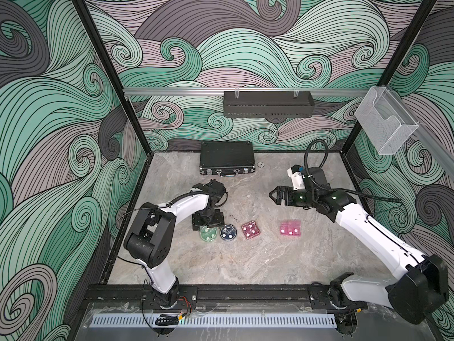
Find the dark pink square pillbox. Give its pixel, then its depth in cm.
(250, 229), 90.8 cm
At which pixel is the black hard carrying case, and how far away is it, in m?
(231, 159), 1.131 m
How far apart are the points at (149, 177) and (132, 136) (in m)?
0.237
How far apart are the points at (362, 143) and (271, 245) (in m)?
0.743
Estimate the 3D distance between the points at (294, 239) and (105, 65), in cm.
108.6
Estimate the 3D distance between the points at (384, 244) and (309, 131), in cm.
83.0
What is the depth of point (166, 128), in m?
1.163
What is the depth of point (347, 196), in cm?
56.7
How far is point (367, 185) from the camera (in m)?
1.075
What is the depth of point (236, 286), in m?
0.779
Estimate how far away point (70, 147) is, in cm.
70.1
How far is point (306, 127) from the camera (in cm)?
116.1
